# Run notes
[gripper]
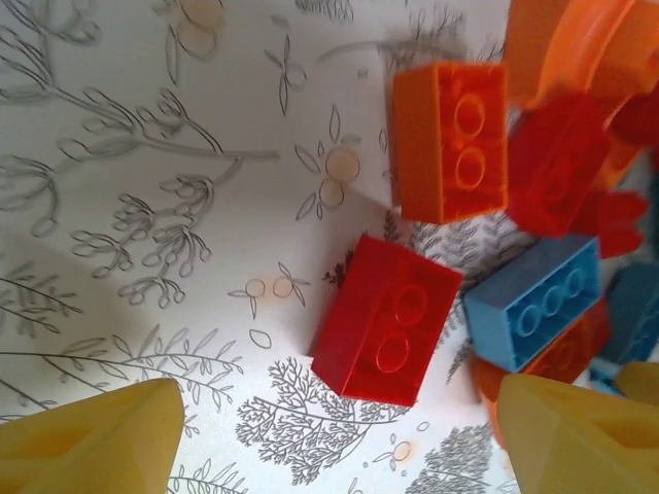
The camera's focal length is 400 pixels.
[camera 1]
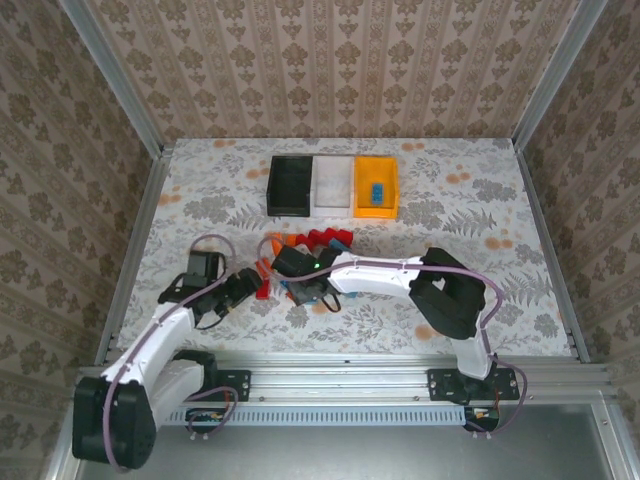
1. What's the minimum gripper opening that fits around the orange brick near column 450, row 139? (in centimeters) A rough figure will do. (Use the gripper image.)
4 cm
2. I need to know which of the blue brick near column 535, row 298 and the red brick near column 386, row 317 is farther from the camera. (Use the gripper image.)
The blue brick
